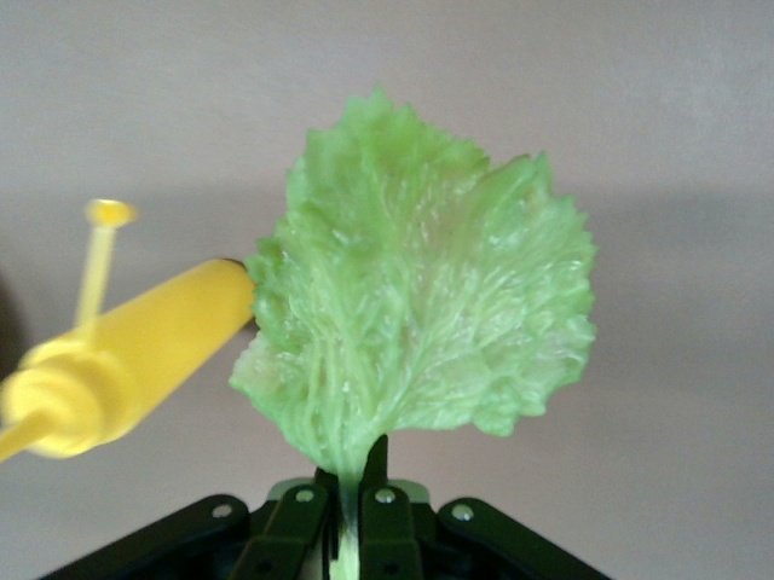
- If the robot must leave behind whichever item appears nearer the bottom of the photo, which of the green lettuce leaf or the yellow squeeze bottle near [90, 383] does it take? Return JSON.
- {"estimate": "the green lettuce leaf"}
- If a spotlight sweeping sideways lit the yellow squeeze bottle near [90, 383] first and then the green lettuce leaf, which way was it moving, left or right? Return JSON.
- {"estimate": "right"}
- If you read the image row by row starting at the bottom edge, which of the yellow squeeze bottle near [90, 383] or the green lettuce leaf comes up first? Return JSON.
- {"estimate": "the yellow squeeze bottle"}
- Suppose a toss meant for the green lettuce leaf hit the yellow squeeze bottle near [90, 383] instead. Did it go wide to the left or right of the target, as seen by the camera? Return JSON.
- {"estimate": "left"}
